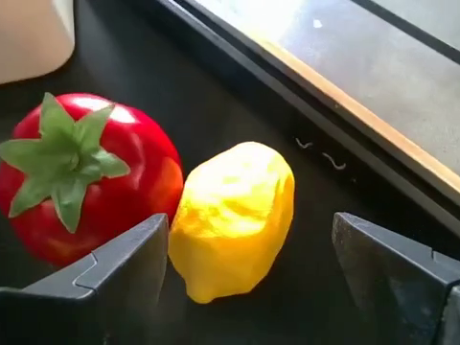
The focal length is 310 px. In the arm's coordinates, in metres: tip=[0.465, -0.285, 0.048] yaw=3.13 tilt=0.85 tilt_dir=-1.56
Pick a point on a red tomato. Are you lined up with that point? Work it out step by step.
Red tomato: at (91, 188)
Where the gripper would land if lowered straight down: (256, 231)
Error right in the picture: about -0.056 m
Error up in the picture: about 0.009 m
Picture right, in the arm's axes = (cos(yaw), sin(yaw)) = (cos(3.13), sin(3.13)) = (-1.000, 0.012)
Picture up, in the arm's axes = (-sin(yaw), cos(yaw)) = (-0.012, -1.000)
Move = error right * picture right + error up * picture up = -0.056 * (-1.000, 0.012) + 0.009 * (-0.012, -1.000) = (0.056, -0.010) m
New position = tip + move = (0.465, -0.285) + (0.056, -0.010) = (0.521, -0.295) m
Distance to move = sqrt(0.056^2 + (-0.010)^2) = 0.057 m
Lined up (within 0.02 m)? 0.057 >= 0.02, so no
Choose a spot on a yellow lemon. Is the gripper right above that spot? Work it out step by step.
Yellow lemon: at (231, 216)
Where the gripper would land if lowered straight down: (256, 231)
Error right in the picture: about -0.009 m
Error up in the picture: about 0.005 m
Picture right, in the arm's axes = (cos(yaw), sin(yaw)) = (cos(3.13), sin(3.13)) = (-1.000, 0.012)
Picture up, in the arm's axes = (-sin(yaw), cos(yaw)) = (-0.012, -1.000)
Move = error right * picture right + error up * picture up = -0.009 * (-1.000, 0.012) + 0.005 * (-0.012, -1.000) = (0.009, -0.005) m
New position = tip + move = (0.465, -0.285) + (0.009, -0.005) = (0.474, -0.290) m
Distance to move = sqrt(0.009^2 + (-0.005)^2) = 0.010 m
Lined up (within 0.02 m)? 0.010 < 0.02, so yes
